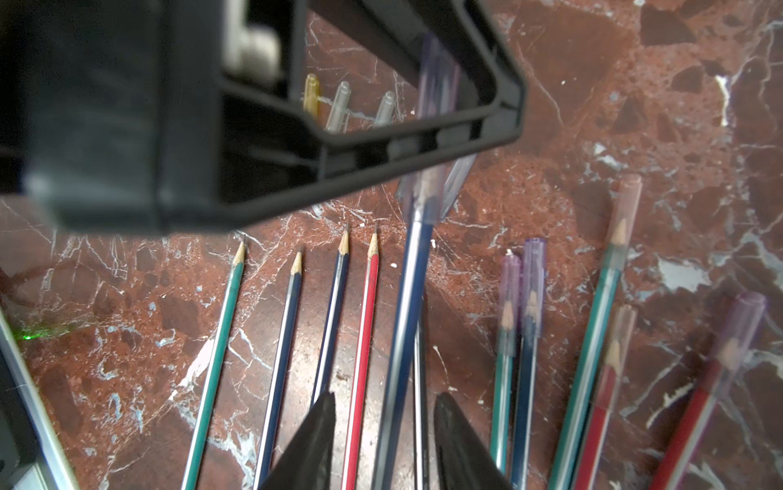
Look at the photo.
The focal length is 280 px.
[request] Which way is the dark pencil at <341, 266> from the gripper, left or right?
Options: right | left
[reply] left
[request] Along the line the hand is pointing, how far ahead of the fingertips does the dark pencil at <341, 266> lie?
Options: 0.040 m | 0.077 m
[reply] 0.077 m
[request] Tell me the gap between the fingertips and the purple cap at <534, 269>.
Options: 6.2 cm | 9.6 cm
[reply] 9.6 cm
